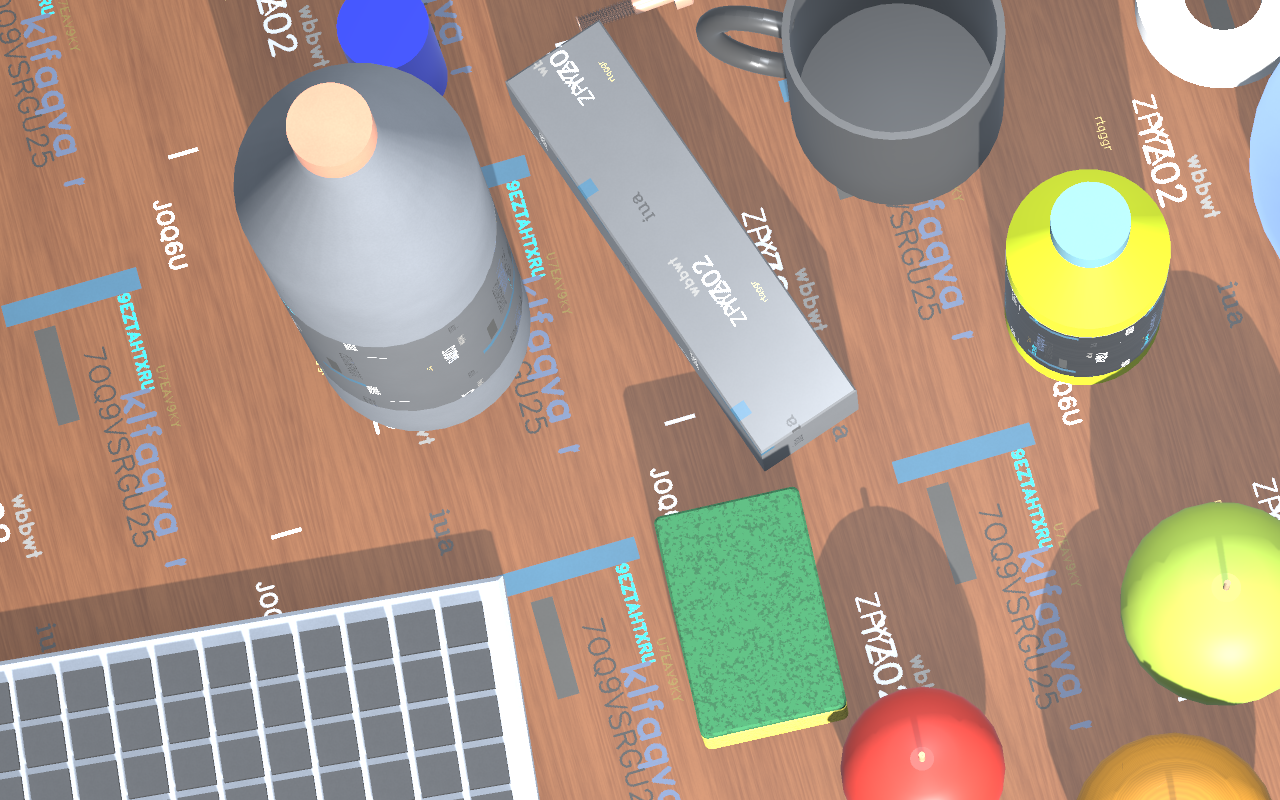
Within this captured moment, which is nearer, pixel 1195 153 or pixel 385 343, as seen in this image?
pixel 385 343

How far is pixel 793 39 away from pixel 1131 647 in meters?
0.271

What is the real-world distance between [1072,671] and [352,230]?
0.386 meters

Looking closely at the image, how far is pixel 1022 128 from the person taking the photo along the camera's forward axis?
2.126m

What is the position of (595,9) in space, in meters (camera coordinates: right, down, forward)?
(-0.018, -0.159, 2.147)

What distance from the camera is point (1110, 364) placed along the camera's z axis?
207.2 cm

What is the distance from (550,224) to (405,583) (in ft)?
0.515

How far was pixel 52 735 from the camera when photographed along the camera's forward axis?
2.082 meters

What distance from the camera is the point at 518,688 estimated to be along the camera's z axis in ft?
6.819

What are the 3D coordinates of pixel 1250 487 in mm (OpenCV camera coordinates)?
(241, 35, 2090)

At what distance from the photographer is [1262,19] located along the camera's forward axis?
2.109 meters

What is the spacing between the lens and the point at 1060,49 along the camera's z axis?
213.2 cm

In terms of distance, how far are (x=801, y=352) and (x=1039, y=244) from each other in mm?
127

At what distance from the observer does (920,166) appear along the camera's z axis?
2066 millimetres

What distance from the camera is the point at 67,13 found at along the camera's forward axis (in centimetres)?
216.1

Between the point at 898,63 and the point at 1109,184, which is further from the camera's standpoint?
the point at 898,63
